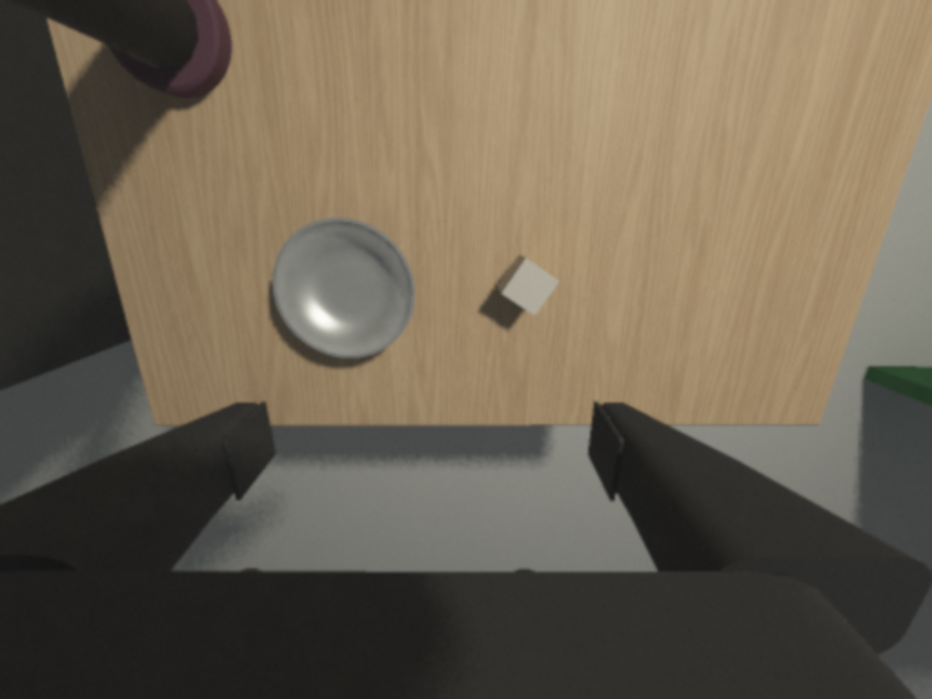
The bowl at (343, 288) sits 0.312 meters from the gripper's fingertips.
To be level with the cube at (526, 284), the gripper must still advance 0.264 meters.
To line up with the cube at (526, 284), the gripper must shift right.
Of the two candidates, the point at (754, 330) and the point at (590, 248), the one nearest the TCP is the point at (590, 248).
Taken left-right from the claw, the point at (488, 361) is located 0.032 meters right.
